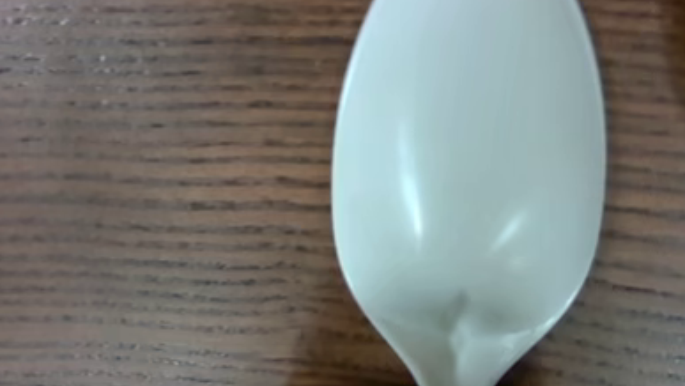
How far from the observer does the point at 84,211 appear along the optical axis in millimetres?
91

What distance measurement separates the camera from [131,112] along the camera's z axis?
0.281ft

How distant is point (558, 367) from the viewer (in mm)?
86

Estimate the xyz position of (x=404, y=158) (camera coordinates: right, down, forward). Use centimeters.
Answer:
(0.8, -0.4, 7.6)

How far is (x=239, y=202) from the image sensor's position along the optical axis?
8.7cm

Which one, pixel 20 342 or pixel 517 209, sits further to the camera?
pixel 20 342

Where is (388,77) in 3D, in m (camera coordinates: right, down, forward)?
(0.006, -0.015, 0.074)

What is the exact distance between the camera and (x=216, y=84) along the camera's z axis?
0.083 m

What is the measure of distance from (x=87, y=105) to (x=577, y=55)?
0.067 metres

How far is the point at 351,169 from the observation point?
79 mm

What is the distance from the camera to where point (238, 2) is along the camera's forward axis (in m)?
0.079

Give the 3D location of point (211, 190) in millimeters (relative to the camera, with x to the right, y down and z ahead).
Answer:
(-19, 0, 87)

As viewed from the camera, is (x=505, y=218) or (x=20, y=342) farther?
(x=20, y=342)

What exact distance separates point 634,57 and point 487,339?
0.044m

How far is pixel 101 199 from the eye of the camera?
0.296 feet

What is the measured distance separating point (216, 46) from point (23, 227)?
4.2 cm

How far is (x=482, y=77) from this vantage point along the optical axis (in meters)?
0.072

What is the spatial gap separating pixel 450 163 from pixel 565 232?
1.9 cm

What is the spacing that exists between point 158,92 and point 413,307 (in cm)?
4.7

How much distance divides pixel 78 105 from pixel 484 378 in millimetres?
71
